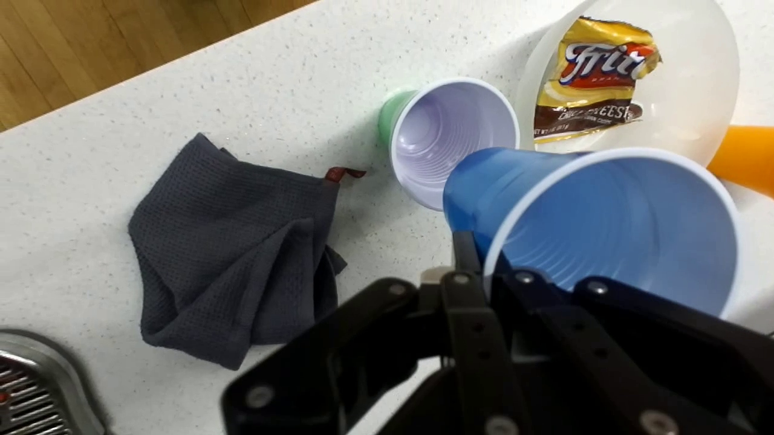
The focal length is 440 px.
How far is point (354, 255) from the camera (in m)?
0.45
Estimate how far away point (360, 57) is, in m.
0.38
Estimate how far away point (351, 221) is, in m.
0.43
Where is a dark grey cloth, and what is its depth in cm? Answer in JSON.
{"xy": [230, 224], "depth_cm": 38.6}
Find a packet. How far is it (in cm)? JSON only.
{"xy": [608, 56], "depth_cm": 37.3}
